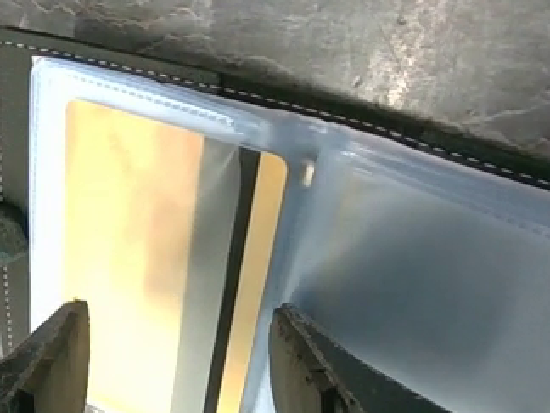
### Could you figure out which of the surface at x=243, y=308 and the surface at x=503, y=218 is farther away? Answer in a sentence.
Between the surface at x=503, y=218 and the surface at x=243, y=308, the one that lies farther from the camera is the surface at x=243, y=308.

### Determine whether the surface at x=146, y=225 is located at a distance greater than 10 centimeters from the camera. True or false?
true

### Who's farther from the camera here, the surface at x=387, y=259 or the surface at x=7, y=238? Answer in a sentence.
Of the two, the surface at x=387, y=259 and the surface at x=7, y=238, the farther is the surface at x=7, y=238.

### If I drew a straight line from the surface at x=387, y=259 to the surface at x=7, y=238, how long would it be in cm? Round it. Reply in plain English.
Straight-line distance, the surface at x=387, y=259 to the surface at x=7, y=238: 10 centimeters.

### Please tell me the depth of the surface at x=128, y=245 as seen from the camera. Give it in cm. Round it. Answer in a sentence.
By my estimate, the surface at x=128, y=245 is 16 centimeters from the camera.

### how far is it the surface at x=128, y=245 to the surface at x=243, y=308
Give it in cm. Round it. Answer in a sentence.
In the real scene, the surface at x=128, y=245 and the surface at x=243, y=308 are separated by 3 centimeters, point to point.

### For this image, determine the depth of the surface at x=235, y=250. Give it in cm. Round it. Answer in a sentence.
The camera sees the surface at x=235, y=250 at a depth of 15 centimeters.

